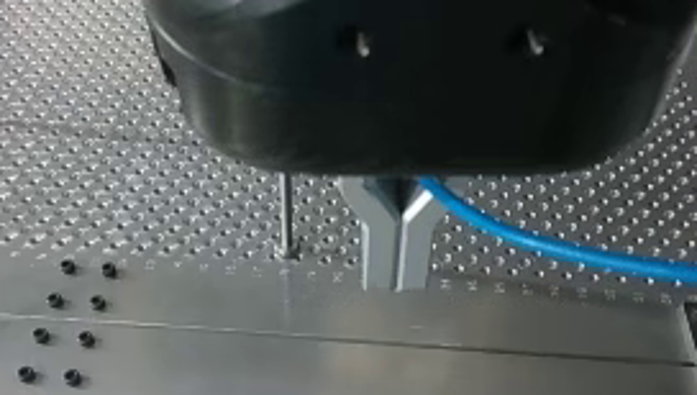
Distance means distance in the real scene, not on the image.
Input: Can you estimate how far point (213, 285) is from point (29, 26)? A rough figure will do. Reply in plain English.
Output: It comes to 37 centimetres.
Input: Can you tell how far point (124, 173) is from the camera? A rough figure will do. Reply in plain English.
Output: That's 64 centimetres.
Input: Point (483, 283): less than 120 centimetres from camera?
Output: Yes.
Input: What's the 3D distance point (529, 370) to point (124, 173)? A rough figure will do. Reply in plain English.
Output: They're about 35 centimetres apart.
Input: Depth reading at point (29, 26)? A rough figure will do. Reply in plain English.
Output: Roughly 77 centimetres from the viewpoint.
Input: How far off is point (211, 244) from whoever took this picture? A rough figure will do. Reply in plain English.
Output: Somewhere near 59 centimetres.
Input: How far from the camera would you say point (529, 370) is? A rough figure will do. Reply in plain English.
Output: It's roughly 53 centimetres from the lens.
